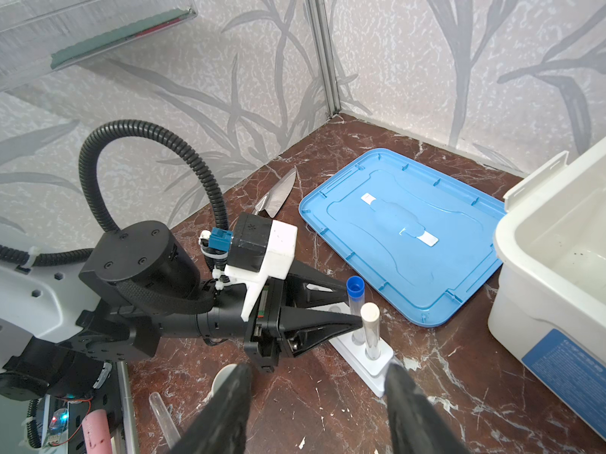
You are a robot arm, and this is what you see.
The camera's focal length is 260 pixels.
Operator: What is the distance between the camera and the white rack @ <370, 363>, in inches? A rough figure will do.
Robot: Looks like 11 inches.
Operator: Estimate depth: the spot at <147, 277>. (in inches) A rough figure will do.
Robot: It's roughly 8 inches from the lens.
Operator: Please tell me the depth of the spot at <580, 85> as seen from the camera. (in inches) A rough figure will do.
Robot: Its depth is about 14 inches.
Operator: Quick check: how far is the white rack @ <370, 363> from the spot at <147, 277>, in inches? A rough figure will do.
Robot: About 9 inches apart.
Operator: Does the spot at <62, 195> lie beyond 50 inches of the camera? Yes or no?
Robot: no
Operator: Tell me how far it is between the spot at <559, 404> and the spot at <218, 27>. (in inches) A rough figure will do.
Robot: They're about 32 inches apart.
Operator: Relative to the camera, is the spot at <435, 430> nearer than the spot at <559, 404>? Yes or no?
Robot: yes
